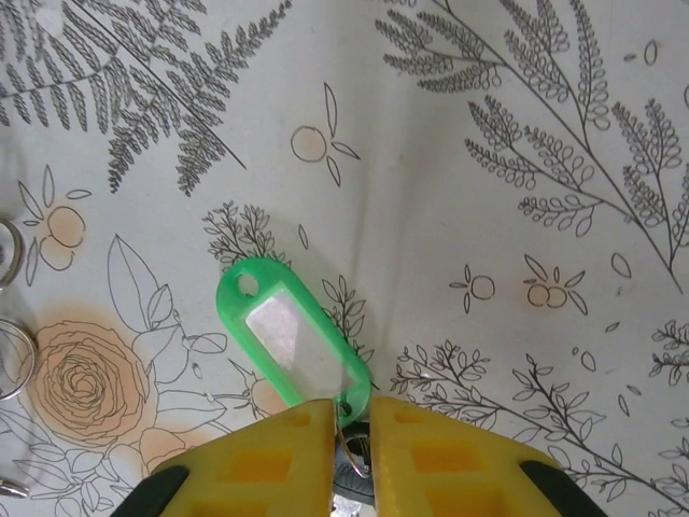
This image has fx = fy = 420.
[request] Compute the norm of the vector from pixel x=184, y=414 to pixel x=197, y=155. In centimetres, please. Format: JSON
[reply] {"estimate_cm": 6.9}
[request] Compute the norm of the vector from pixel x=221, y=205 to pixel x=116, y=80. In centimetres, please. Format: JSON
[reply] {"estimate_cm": 3.8}
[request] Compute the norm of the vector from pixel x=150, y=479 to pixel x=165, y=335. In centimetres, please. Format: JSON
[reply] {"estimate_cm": 5.3}
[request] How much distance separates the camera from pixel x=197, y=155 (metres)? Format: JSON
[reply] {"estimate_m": 0.100}
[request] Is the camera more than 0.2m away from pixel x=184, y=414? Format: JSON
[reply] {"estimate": false}
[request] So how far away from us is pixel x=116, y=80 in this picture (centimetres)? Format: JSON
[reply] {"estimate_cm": 9.9}
